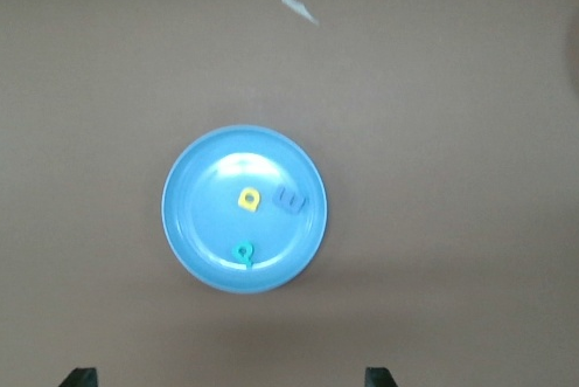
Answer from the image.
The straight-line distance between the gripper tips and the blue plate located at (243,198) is 393 mm.
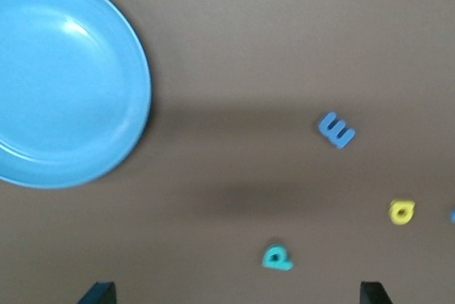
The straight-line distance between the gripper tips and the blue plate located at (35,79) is 319 mm.
